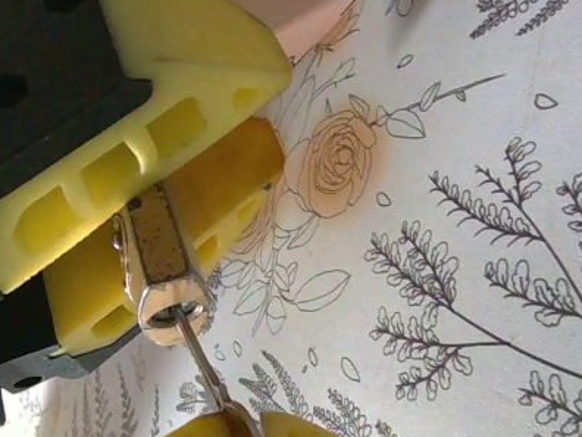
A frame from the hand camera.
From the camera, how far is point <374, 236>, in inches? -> Approx. 4.9 inches
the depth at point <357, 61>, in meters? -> Approx. 0.140 meters
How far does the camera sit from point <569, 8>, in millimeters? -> Approx. 97 millimeters
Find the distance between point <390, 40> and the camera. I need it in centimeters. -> Approx. 13.2 centimeters
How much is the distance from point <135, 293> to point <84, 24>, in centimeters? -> Approx. 4.1 centimeters
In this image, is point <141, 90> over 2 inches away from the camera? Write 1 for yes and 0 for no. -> 1
